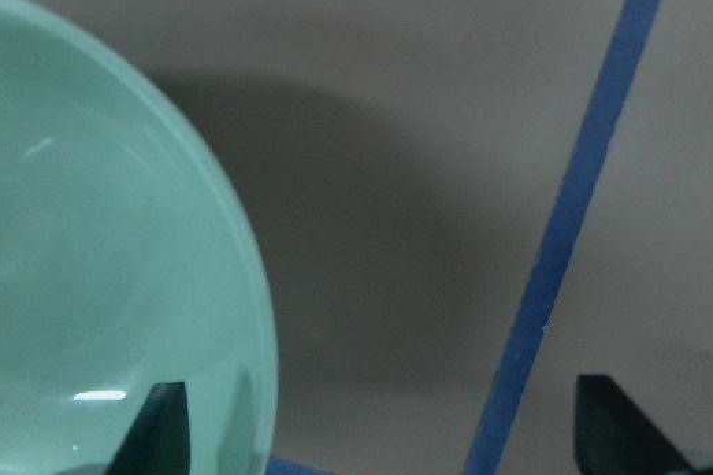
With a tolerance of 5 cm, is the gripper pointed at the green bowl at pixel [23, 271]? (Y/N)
N
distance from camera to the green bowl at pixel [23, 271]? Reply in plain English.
The depth is 18.0 cm.
